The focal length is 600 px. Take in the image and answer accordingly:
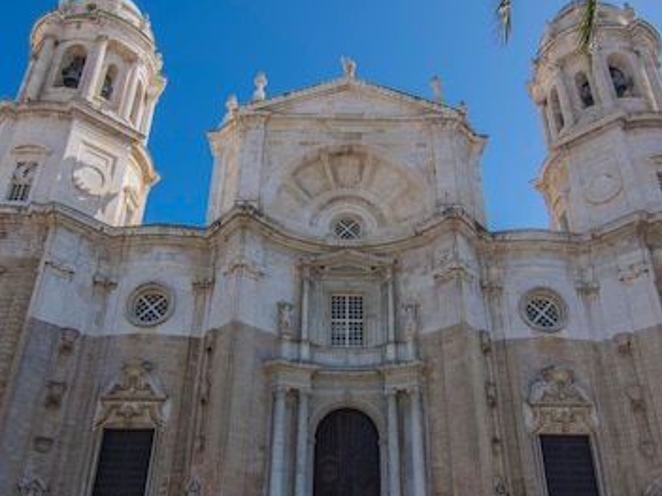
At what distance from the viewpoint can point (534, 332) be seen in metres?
24.8

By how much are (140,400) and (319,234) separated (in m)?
11.0

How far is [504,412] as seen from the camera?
23.1m

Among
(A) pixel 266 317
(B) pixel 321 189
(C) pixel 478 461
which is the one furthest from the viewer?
(B) pixel 321 189

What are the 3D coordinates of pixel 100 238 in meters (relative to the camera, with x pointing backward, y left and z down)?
(-26.13, 9.82, -0.38)

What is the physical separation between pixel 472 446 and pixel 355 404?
503cm

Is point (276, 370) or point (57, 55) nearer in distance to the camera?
point (276, 370)

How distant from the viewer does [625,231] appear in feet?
82.5

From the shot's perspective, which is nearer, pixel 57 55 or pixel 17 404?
pixel 17 404

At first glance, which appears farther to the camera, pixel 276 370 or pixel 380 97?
pixel 380 97

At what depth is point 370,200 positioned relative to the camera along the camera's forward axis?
3020cm

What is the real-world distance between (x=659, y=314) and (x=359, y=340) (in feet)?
39.0

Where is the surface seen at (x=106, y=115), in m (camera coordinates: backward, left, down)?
(-29.86, 10.87, -6.38)

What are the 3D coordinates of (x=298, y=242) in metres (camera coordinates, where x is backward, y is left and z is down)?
(-26.64, 1.39, -0.23)

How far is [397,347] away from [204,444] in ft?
27.3

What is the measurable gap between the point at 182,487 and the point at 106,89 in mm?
21379

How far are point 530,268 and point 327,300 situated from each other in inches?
357

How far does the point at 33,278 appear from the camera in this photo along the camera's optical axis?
2392 cm

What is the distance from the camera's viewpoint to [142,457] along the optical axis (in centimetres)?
2267

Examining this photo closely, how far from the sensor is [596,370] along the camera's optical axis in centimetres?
2385

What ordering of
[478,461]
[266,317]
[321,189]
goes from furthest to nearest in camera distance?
1. [321,189]
2. [266,317]
3. [478,461]

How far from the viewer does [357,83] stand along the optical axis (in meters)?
31.3

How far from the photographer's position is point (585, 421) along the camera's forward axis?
2284cm
